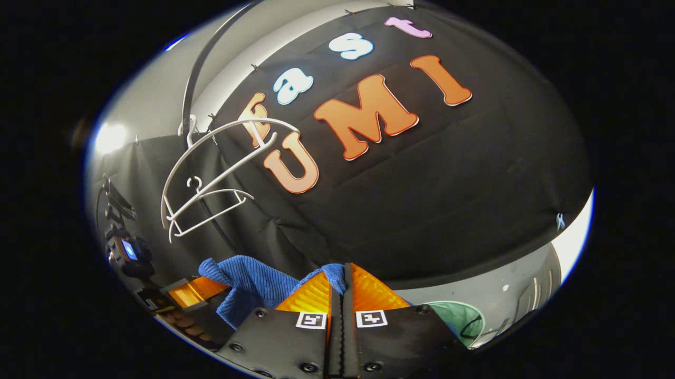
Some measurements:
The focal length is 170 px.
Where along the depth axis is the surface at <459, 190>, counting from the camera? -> The depth is 0.655 metres.
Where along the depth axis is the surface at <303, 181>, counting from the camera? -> The depth is 0.859 metres.
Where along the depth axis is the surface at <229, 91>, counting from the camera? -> The depth is 0.779 metres.
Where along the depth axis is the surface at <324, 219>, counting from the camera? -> The depth is 0.944 metres.
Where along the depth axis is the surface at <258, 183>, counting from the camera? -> The depth is 0.945 metres.
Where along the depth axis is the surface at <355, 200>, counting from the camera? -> The depth is 0.833 metres.
